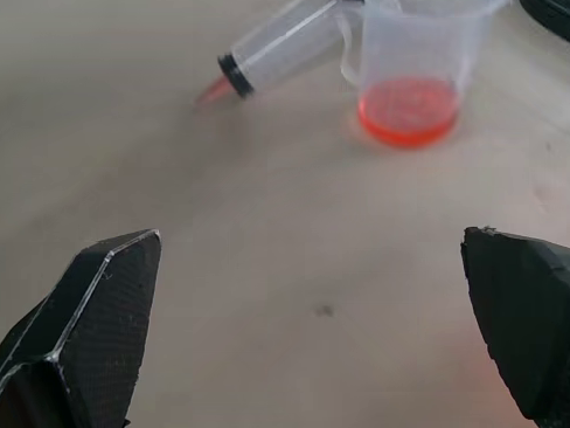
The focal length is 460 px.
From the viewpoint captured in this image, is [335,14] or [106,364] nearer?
[106,364]

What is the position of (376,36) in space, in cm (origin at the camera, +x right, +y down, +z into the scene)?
(5.0, -9.8, 25.9)

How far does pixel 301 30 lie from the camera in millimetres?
302

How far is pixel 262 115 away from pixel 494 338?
25.9cm

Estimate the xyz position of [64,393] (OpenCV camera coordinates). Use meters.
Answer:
(-0.029, 0.024, 0.059)

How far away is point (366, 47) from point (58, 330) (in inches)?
9.88

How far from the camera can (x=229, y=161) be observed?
0.298 metres

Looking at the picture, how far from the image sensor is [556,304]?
0.073 metres

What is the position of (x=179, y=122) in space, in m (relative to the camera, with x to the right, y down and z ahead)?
(-0.075, -0.065, 0.325)

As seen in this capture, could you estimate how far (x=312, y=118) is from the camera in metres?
0.319

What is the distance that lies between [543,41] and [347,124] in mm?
173

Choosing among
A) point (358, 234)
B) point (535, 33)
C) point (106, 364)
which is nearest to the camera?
point (106, 364)

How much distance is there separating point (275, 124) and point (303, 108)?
25 mm

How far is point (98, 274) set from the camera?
0.232ft

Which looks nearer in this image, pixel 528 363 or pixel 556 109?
pixel 528 363

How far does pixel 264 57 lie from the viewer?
12.04 inches

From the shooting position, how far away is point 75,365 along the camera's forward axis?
0.201 feet

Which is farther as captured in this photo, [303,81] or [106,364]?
[303,81]

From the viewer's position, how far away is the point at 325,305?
0.226 meters

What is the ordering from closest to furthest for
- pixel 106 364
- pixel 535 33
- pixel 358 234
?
pixel 106 364, pixel 358 234, pixel 535 33

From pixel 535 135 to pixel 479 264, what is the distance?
239 mm

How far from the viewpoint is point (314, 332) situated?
0.218 metres
